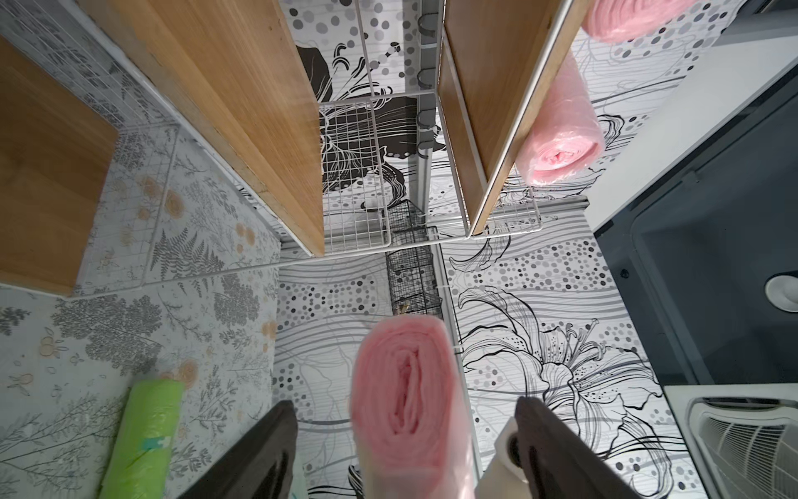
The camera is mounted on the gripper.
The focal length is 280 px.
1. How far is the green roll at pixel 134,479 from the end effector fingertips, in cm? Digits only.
37.2
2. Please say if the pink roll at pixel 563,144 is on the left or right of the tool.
right
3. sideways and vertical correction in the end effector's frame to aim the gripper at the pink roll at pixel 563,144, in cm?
9.7 right; 6.5 up
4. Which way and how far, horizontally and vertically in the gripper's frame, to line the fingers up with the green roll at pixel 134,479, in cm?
27.4 left; 23.3 down
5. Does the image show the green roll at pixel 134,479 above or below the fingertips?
below
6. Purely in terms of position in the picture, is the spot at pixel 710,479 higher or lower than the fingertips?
lower
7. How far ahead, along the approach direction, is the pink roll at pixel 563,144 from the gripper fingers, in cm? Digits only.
11.7
